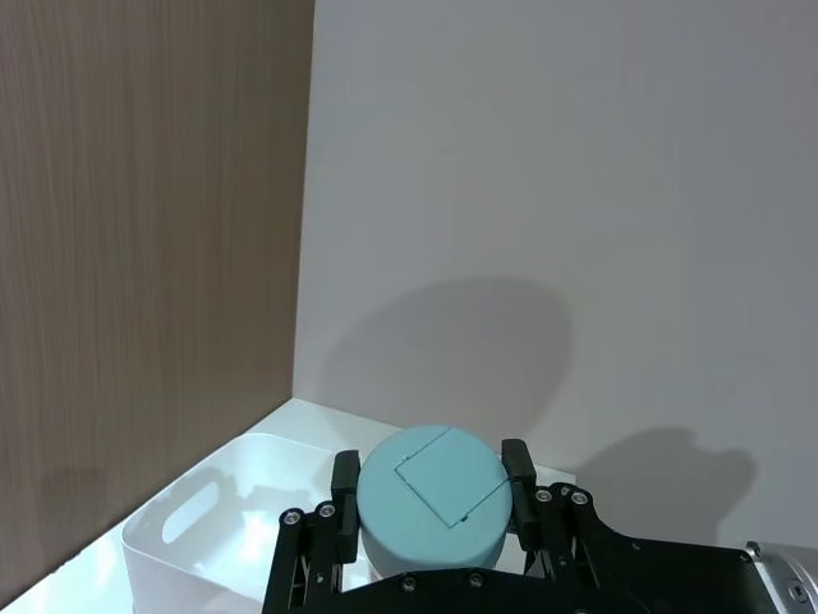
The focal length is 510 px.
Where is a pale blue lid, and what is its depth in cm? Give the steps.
Pixel: (432, 485)
Endpoints: (358, 505), (509, 492)
Size in pixels = sqrt((509 - 358)^2 + (505 - 492)^2) = 152 px
True size ≈ 4.9 cm
Distance = focal length * true size / size in pixels = 510 * 4.9 / 152 = 16.4 cm
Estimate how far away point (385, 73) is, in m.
0.704
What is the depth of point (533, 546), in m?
0.157
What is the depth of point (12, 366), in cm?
42.0
